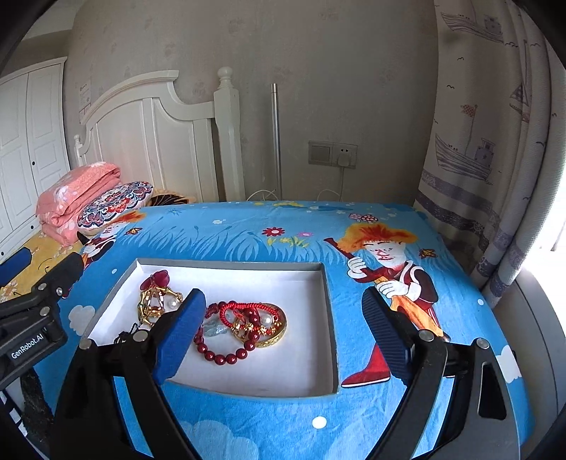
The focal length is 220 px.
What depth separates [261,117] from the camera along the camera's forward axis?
2.423ft

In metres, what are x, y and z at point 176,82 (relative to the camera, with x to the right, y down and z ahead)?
(-0.486, -0.679, 0.718)

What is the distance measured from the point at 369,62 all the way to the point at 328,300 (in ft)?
2.508

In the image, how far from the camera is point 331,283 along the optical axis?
0.965 feet

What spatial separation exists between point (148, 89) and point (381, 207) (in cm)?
109.4

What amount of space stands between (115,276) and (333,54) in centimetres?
87.8

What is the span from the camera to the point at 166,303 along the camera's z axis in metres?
0.254

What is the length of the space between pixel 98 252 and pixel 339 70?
2.903ft

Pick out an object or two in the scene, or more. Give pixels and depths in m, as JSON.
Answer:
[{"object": "shallow white tray", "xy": [329, 318], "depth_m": 0.216}, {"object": "blue cartoon bedspread", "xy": [248, 226], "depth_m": 0.432}]

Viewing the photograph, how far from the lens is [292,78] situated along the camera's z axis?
2.080 feet

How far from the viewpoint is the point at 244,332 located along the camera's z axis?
0.222m

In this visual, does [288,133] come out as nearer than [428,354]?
No

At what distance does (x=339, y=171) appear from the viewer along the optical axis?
770mm

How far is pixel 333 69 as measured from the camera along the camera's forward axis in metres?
0.581

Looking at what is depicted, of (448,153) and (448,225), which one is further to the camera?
(448,225)

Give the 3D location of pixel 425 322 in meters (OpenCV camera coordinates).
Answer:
(0.179, 0.113, 0.219)

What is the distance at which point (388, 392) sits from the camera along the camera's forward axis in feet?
0.507

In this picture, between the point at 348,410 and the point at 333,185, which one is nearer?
the point at 348,410
